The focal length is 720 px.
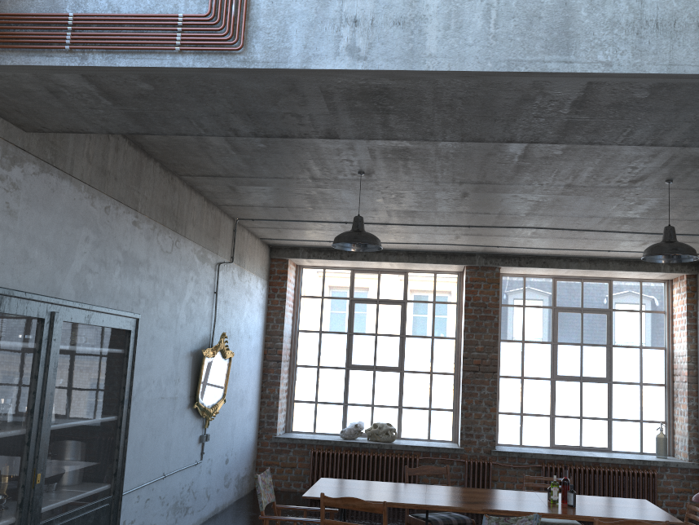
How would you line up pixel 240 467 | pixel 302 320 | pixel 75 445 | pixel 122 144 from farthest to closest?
pixel 302 320
pixel 240 467
pixel 122 144
pixel 75 445

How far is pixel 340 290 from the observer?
12622 millimetres

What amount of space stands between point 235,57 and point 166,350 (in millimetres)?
4592

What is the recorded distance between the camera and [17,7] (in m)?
3.78

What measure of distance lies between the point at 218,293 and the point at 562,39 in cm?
659

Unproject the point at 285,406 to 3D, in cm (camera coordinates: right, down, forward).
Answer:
(-108, 242, 1222)

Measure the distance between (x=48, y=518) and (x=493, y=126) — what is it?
3.46 m

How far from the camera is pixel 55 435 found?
4305mm

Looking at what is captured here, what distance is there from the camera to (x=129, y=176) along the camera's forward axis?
6.51 m

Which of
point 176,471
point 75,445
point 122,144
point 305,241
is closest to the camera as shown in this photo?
point 75,445

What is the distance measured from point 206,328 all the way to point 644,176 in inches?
206

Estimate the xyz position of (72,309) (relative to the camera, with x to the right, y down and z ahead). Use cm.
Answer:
(-167, 28, 440)

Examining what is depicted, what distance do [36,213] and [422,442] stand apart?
824 cm

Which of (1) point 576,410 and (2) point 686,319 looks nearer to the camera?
(2) point 686,319

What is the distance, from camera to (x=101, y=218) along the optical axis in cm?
600

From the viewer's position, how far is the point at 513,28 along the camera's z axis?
346 centimetres

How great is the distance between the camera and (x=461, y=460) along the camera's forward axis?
11079 mm

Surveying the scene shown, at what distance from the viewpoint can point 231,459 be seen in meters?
10.2

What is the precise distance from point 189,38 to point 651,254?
4765mm

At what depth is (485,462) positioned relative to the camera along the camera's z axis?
36.0 feet

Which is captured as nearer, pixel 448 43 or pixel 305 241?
pixel 448 43

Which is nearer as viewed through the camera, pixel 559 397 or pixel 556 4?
pixel 556 4

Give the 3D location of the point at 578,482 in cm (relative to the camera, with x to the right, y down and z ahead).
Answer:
(343, 330, 1076)
